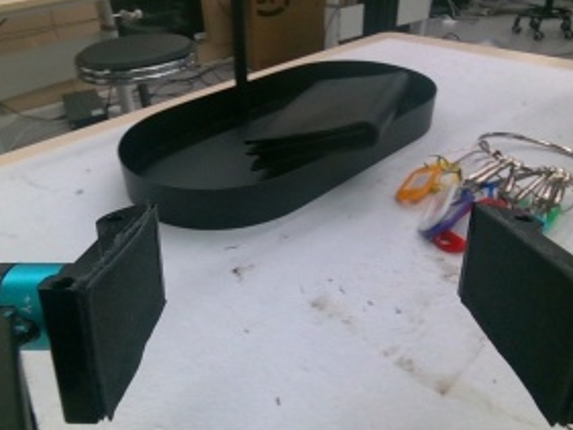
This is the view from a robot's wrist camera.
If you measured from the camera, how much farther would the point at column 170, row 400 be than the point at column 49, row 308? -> 113 millimeters
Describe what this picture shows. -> A gripper's two black fingers reach over a white tabletop holding a black oval tray with a folded black wallet-like item in it and a ring of keys with colourful tags, with a stool and a cardboard box in the background.
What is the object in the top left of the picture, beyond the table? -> It is a round stool with a dark seat and a shiny metal rim.
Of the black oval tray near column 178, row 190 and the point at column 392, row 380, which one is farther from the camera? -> the black oval tray near column 178, row 190
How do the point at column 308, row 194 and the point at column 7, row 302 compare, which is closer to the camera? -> the point at column 7, row 302
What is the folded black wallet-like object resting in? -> It is resting in a black tray with rounded ends.
